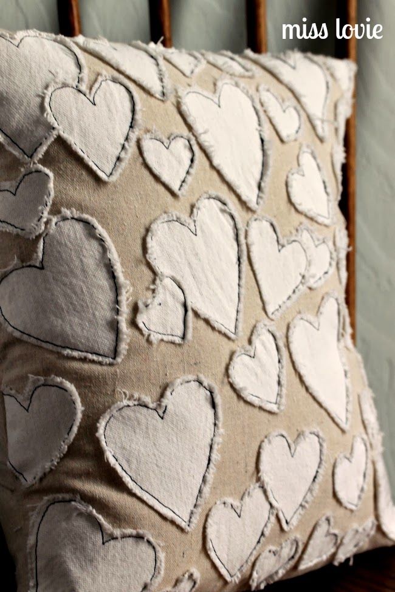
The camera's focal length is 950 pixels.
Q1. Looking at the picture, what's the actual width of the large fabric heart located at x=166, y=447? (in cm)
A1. roughly 10.0 cm

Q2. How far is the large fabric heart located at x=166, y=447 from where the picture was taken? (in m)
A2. The depth is 0.719 m.

